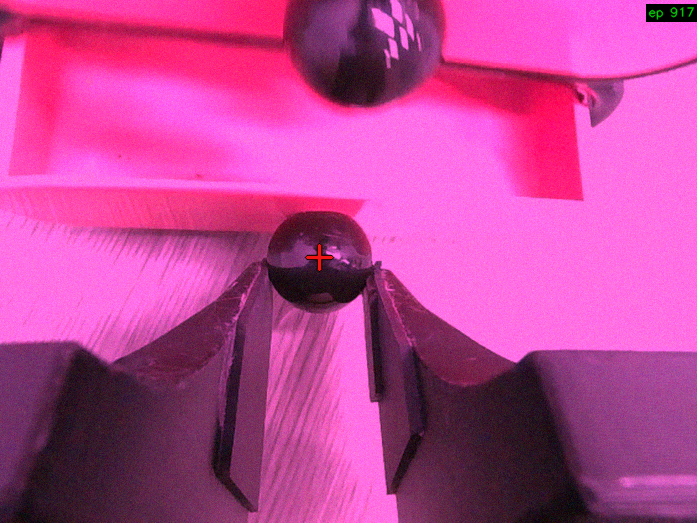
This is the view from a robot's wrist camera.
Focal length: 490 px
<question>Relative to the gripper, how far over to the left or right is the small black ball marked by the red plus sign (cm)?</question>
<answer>0.1 cm left</answer>
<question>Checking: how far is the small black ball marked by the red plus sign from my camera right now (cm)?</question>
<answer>13.0 cm</answer>
